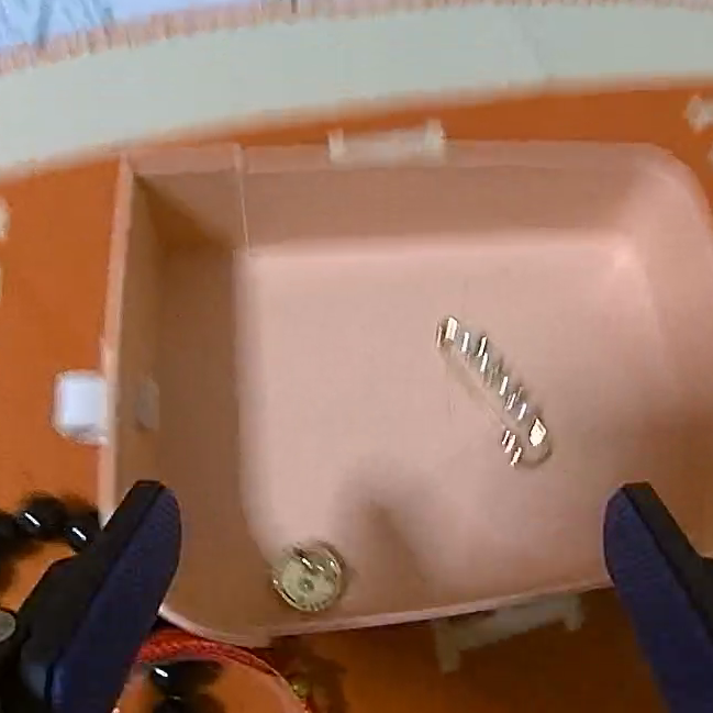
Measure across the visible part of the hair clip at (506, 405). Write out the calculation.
Actual size ≈ 5.6 cm
Edge pixels: (447, 316), (542, 460)
Apparent size = sqrt((542 - 447)^2 + (460 - 316)^2) = 173 px
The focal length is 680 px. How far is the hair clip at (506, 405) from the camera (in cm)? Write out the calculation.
Depth = focal length * actual size / apparent size = 680 * 5.6 / 173 = 22.0 cm
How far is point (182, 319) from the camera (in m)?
0.211
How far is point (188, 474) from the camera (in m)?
0.187
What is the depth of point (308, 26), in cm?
29.3
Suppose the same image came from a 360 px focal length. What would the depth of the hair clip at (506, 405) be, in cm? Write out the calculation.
Depth = focal length * actual size / apparent size = 360 * 5.6 / 173 = 11.7 cm
